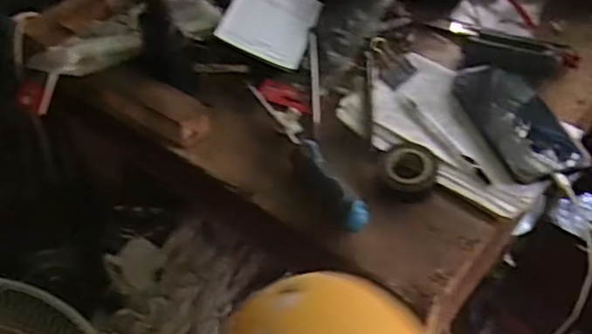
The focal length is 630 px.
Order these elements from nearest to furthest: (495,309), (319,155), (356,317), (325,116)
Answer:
(356,317)
(319,155)
(325,116)
(495,309)

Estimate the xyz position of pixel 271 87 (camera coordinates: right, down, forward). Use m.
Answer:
(-0.027, -0.090, 0.723)

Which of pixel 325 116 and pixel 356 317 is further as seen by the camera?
pixel 325 116

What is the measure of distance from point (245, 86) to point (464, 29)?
0.977 feet

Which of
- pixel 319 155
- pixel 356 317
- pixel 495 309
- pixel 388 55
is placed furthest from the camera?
pixel 495 309

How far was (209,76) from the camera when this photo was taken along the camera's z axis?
2.345 ft

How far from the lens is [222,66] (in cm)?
74.4

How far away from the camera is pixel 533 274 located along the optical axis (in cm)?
85.9

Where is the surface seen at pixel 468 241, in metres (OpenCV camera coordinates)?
(0.157, 0.068, 0.578)

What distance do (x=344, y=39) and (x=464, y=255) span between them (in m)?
0.333

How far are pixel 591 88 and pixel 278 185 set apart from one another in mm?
378

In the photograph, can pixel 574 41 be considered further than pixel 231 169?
Yes

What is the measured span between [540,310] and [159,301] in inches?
20.32

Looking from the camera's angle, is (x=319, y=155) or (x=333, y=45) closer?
(x=319, y=155)

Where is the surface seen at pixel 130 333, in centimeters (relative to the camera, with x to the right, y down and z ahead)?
(-21.8, 21.9, 83.5)

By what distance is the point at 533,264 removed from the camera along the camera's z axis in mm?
861

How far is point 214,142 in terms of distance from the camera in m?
0.667

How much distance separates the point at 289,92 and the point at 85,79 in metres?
0.224

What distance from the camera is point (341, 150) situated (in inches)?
26.21

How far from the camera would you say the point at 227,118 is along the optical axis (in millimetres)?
684

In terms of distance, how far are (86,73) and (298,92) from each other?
232mm

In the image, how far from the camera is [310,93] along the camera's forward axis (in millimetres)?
715

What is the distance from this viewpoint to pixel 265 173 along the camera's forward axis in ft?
2.119
